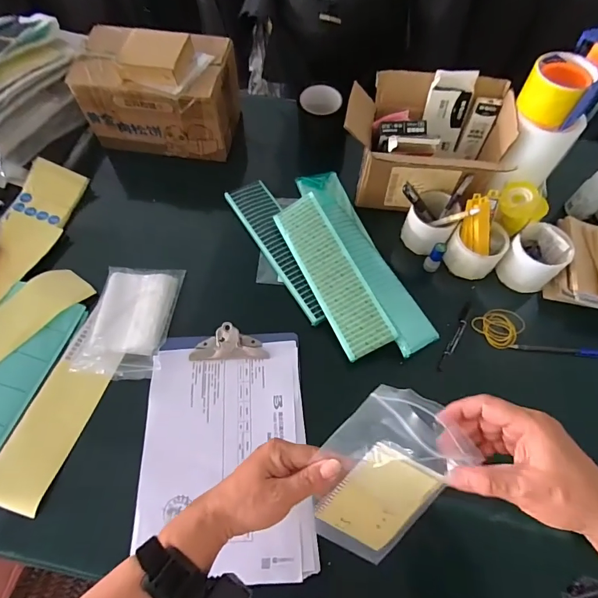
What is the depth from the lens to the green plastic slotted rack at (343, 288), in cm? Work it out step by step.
Edges: (294, 202), (374, 350)
Actual span parallel to the image plane ≈ 27.3 cm
Span in the image = √((374 − 294)² + (350 − 202)²) = 168 px
Focal length ≈ 390 px
Distance = focal length × actual span / span in the image = 390 × 27.3 / 168 = 63.4 cm
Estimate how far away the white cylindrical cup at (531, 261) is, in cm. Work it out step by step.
Edges: (504, 286), (563, 231)
Actual span parallel to the image plane ≈ 13.3 cm
Span in the image = √((563 − 504)² + (286 − 231)²) = 81 px
Distance = focal length × actual span / span in the image = 390 × 13.3 / 81 = 64.0 cm
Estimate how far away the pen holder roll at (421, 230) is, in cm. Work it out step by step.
Edges: (426, 191), (426, 256)
Actual span parallel to the image plane ≈ 11.5 cm
Span in the image = 256 − 191 = 65 px
Distance = focal length × actual span / span in the image = 390 × 11.5 / 65 = 69.0 cm
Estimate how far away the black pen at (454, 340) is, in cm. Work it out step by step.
Edges: (470, 301), (440, 371)
Actual span parallel to the image plane ≈ 12.2 cm
Span in the image = √((470 − 440)² + (371 − 301)²) = 76 px
Distance = focal length × actual span / span in the image = 390 × 12.2 / 76 = 62.6 cm
